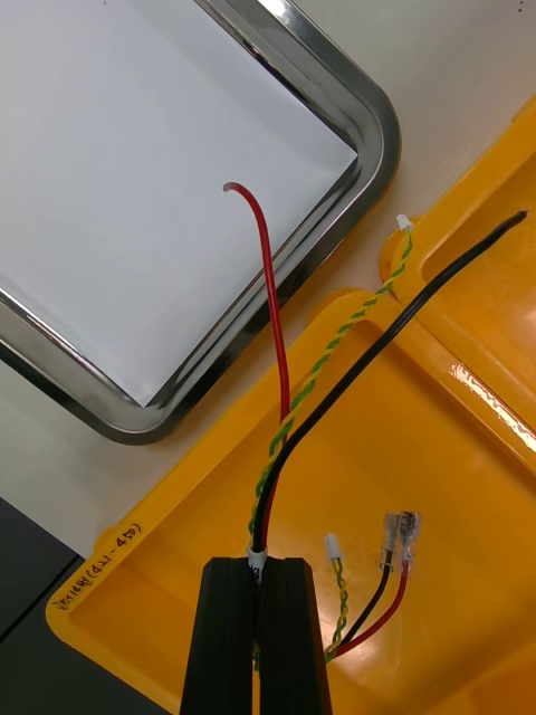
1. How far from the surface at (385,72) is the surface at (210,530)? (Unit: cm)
32.6 centimetres
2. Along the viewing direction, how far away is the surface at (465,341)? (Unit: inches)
8.7 inches
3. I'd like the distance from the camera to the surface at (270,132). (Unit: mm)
255 millimetres
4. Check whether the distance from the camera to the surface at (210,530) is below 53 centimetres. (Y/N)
Y
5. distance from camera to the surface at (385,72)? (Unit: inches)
9.7 inches
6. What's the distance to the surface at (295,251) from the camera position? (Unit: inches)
10.0 inches
